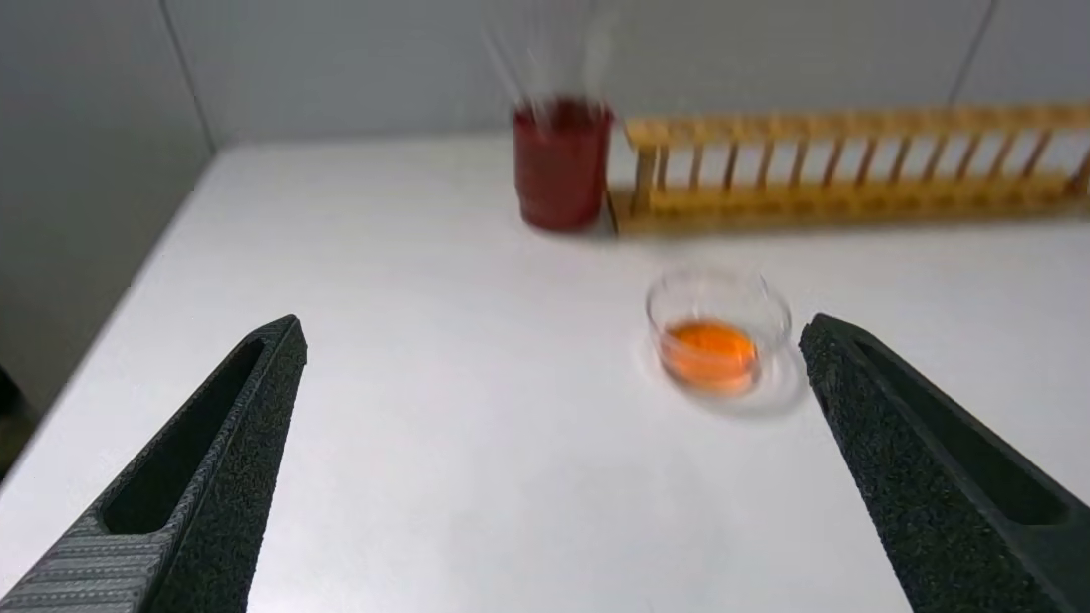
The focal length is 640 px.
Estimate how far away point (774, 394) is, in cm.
39.6
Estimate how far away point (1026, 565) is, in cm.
6.9
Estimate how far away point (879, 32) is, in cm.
63.1
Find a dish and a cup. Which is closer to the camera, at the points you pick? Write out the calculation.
Dish: at (718, 330), depth ≈ 43.6 cm
Cup: at (560, 160), depth ≈ 49.5 cm
Depths: 43.6 < 49.5
Closer to the camera: dish
